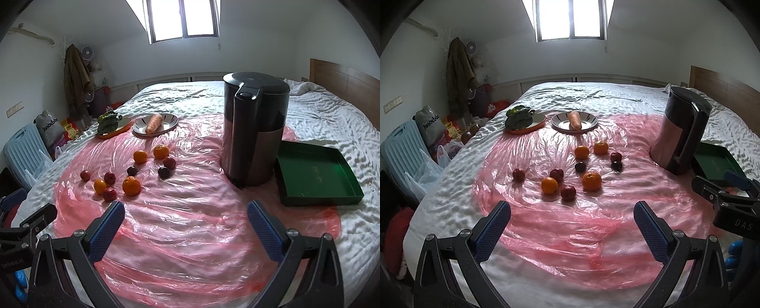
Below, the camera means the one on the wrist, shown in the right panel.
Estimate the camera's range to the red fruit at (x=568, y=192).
12 in.
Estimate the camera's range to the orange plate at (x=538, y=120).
23 in.
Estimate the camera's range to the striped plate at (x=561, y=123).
25 in.
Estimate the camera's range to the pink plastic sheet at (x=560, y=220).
10 in.
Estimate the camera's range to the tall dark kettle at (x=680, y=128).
11 in.
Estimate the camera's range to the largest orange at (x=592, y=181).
12 in.
